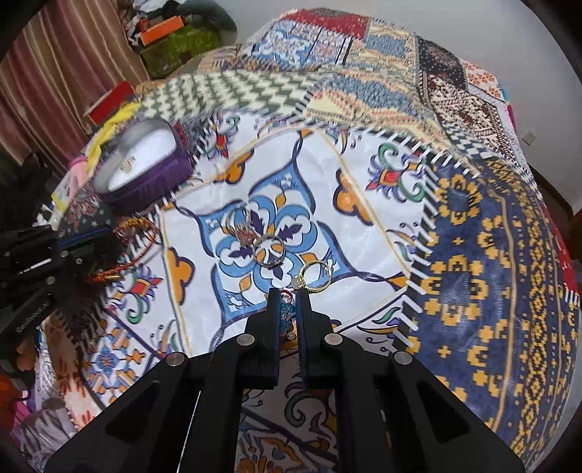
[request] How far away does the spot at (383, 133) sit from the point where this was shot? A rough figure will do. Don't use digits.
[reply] Fifteen centimetres
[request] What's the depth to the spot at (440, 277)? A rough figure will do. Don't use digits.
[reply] Ten centimetres
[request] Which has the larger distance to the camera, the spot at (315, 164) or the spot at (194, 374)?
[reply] The spot at (315, 164)
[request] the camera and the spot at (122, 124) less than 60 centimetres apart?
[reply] Yes
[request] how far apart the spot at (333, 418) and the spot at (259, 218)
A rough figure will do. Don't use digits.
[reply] Thirteen centimetres
